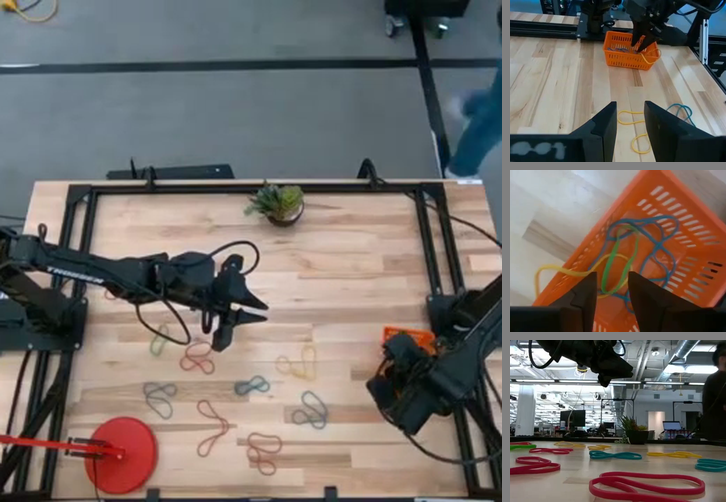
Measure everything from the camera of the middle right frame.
(1) Find: distance between gripper tips and the bin @ (x=688, y=255). [m] Digits only.
Solution: 0.11
